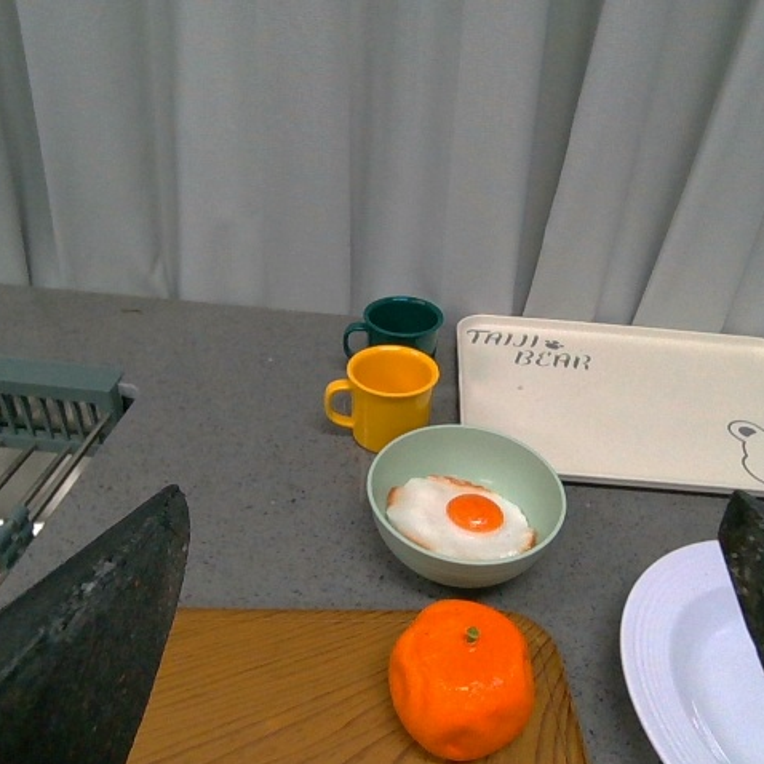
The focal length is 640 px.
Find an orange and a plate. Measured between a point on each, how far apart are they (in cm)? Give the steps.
Orange: pixel (461, 670), depth ≈ 30.3 cm
Plate: pixel (705, 704), depth ≈ 36.1 cm
Offset across the image ≈ 15.3 cm
Depth offset = 36.1 - 30.3 = 5.8 cm
Straight-line distance = √(offset across the image² + depth offset²) = √(15.3² + 5.8²) = 16.4 cm
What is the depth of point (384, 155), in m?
0.650
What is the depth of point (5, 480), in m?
0.582
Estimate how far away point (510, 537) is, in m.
0.434
